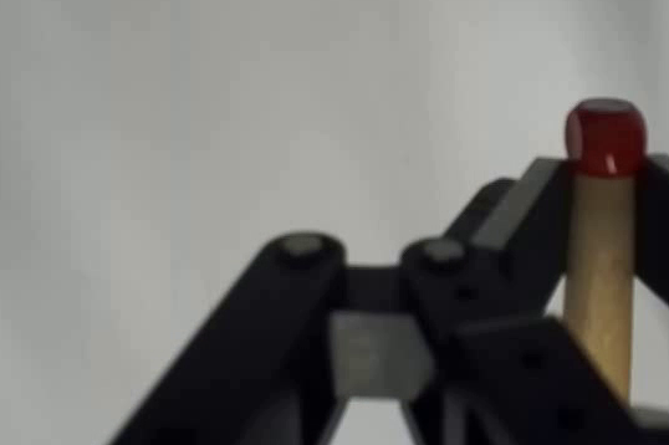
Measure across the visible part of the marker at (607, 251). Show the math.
Real size ≈ 1.2 cm
Endpoints: (568, 250), (634, 252)
Size in the image = √((634 - 568)² + (252 - 250)²) = 66 px
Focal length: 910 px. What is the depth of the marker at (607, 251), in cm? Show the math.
Depth = focal length · real size / size in the image = 910 · 1.2 / 66 = 16.5 cm
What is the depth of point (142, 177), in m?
0.322
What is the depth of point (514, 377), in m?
0.094
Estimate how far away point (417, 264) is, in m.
0.123
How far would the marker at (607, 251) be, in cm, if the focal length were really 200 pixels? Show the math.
Depth = focal length · real size / size in the image = 200 · 1.2 / 66 = 3.6 cm
